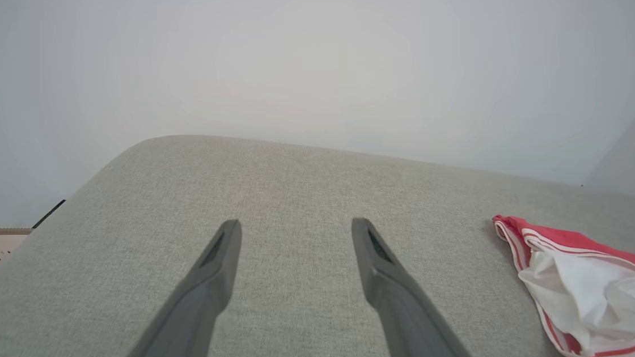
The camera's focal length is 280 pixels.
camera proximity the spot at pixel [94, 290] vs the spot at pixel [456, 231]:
The spot at pixel [94, 290].
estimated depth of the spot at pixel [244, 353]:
19 cm.
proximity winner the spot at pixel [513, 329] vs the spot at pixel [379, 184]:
The spot at pixel [513, 329].
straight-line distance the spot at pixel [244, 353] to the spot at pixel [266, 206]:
15 cm.
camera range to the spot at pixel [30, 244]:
23 cm.
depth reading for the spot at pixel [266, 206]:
31 cm.
